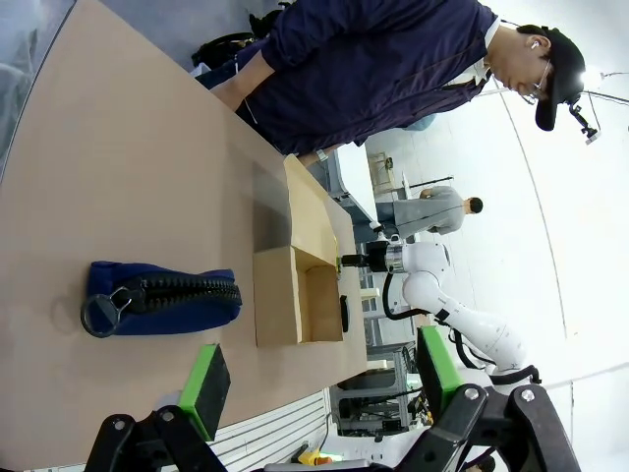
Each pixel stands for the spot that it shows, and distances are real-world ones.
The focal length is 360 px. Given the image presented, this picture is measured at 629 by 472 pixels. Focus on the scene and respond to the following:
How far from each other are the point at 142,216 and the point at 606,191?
16.160 feet

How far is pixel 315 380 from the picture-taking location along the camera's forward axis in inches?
32.84

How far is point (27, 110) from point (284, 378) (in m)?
0.65

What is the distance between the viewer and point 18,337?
24.4 centimetres

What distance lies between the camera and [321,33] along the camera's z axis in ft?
2.12

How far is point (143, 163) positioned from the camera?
45.0cm

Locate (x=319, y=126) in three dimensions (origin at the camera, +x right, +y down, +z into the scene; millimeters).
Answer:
(10, -282, 844)

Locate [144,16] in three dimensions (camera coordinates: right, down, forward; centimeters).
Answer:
(-81.5, -107.4, 132.2)

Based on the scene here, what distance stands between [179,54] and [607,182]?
4.78m

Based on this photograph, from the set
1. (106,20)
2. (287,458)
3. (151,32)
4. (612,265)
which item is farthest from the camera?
(612,265)

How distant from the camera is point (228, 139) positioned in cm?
66.7

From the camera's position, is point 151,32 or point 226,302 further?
point 151,32

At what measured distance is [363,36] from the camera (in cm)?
67.0

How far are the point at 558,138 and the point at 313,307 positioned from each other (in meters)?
4.67

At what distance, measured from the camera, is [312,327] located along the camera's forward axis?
85.0cm

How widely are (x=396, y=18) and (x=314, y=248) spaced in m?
0.52

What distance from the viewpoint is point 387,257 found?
1.03 meters

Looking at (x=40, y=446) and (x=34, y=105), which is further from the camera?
(x=34, y=105)

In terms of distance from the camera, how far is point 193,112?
57.0cm

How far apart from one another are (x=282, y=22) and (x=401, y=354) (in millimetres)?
2540

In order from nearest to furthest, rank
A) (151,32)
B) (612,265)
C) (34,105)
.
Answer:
(34,105) → (151,32) → (612,265)

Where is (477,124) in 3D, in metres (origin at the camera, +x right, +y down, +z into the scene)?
(2.263, -1.637, 4.464)

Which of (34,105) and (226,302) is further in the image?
(226,302)
